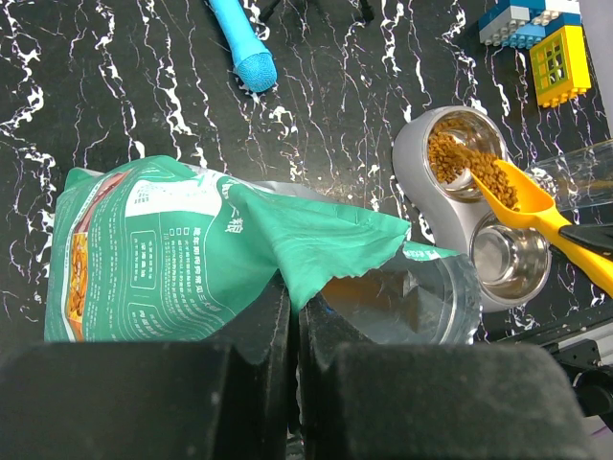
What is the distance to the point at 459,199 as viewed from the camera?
498 millimetres

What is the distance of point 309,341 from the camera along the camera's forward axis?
8.0cm

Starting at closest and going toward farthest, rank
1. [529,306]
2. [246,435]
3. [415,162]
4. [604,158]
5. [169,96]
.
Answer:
[246,435], [604,158], [169,96], [415,162], [529,306]

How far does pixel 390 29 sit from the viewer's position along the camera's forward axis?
1.809 ft

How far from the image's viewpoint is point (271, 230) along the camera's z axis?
0.15 m

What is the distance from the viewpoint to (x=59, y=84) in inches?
17.17

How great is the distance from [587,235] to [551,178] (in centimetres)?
11.7

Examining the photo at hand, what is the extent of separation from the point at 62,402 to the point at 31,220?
481mm

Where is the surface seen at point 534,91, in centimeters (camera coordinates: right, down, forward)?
(38.8, -23.3, 61.1)

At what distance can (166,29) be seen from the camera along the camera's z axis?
47.1 centimetres

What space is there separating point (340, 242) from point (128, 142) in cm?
38.8

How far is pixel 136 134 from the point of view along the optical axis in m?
0.45

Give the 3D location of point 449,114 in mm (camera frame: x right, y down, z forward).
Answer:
(206, -162, 511)

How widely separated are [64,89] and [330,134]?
1.088 ft

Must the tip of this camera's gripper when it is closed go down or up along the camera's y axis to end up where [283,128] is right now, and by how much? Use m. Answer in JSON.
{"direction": "up", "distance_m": 0.157}

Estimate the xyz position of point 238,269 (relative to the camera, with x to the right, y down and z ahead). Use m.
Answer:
(-0.026, 0.016, 0.161)

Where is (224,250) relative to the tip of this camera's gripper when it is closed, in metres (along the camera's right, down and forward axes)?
(-0.031, -0.011, 0.014)

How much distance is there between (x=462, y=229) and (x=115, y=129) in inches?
17.99

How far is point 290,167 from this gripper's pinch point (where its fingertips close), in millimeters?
364

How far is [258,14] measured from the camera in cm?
50.2

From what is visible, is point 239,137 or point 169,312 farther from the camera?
point 239,137

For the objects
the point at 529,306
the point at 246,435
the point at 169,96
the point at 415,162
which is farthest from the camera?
the point at 529,306

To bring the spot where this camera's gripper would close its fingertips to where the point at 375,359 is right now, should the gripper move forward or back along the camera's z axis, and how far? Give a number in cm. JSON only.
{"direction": "back", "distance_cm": 11.6}

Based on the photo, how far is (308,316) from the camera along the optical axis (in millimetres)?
95

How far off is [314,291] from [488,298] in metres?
0.47

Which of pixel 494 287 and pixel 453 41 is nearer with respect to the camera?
pixel 494 287

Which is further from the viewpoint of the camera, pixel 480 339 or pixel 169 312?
pixel 480 339
